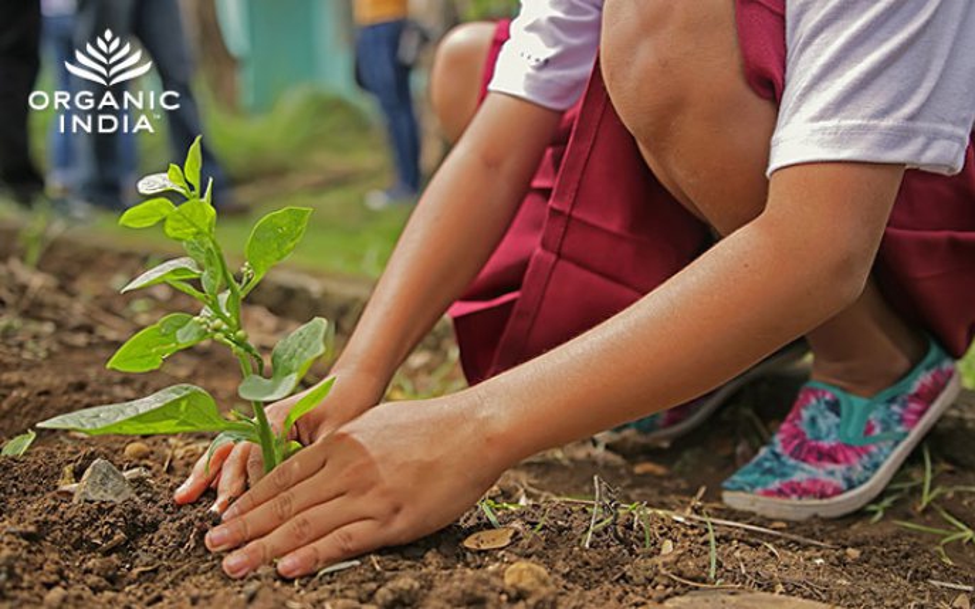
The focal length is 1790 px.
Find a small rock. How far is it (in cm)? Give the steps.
Position in the image: (102, 484)
Edges: (78, 483), (131, 487)
Size in the image = √((131 - 78)² + (487 - 483)²) = 53 px
Actual size ≈ 2.9 cm
Distance from the camera = focal length · actual size / size in the image = 1790 · 2.9 / 53 = 97.9 cm
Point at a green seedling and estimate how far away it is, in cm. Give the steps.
Position in the image: (209, 325)
Edges: (197, 138), (209, 453)
Size in the image = √((209 - 197)² + (453 - 138)²) = 315 px
Actual size ≈ 16.2 cm
Distance from the camera = focal length · actual size / size in the image = 1790 · 16.2 / 315 = 92.1 cm
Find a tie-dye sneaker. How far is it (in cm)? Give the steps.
Position in the image: (842, 446)
Edges: (737, 508), (958, 375)
Size in the image = √((958 - 737)² + (508 - 375)²) = 258 px
Actual size ≈ 17.6 cm
Distance from the camera = focal length · actual size / size in the image = 1790 · 17.6 / 258 = 122.1 cm
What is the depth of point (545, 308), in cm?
120.3
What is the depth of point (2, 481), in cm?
101.7
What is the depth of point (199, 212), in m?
0.91
